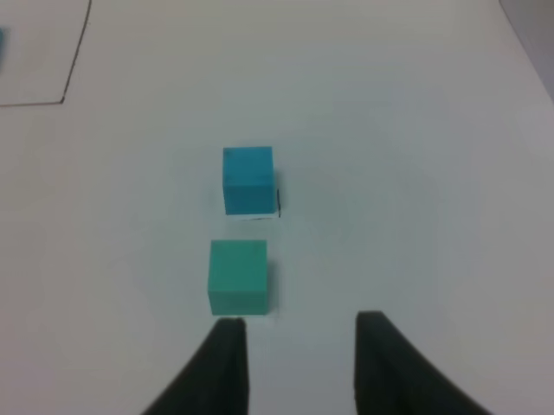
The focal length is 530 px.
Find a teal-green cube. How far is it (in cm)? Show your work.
Position in the image: (238, 277)
Opposite edges: (238, 240), (238, 315)
Span in the image = 315 - 240 = 75 px
Actual span ≈ 5.4 cm
Depth = focal length × actual span / span in the image = 530 × 5.4 / 75 = 38.2 cm
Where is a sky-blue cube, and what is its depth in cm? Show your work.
Position in the image: (248, 179)
Opposite edges: (249, 147), (251, 216)
Span in the image = √((251 - 249)² + (216 - 147)²) = 69 px
Actual span ≈ 5.6 cm
Depth = focal length × actual span / span in the image = 530 × 5.6 / 69 = 43.0 cm
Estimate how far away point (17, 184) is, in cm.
45.4
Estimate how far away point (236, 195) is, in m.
0.417
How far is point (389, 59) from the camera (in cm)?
57.6
